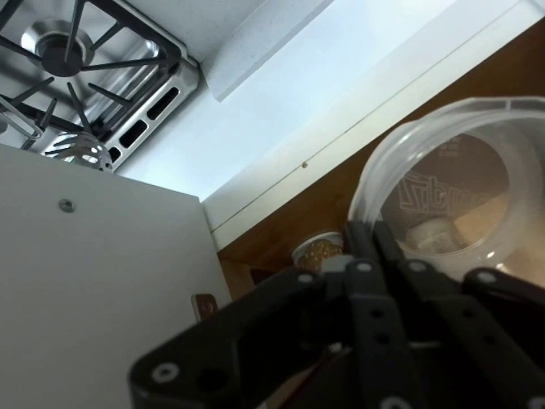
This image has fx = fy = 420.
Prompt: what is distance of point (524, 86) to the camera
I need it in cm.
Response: 30 centimetres.

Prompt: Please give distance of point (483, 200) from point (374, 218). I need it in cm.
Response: 9 centimetres.

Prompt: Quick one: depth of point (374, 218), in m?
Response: 0.17 metres.

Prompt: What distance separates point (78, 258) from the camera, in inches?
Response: 9 inches.

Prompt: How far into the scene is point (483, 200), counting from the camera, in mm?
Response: 219 millimetres.

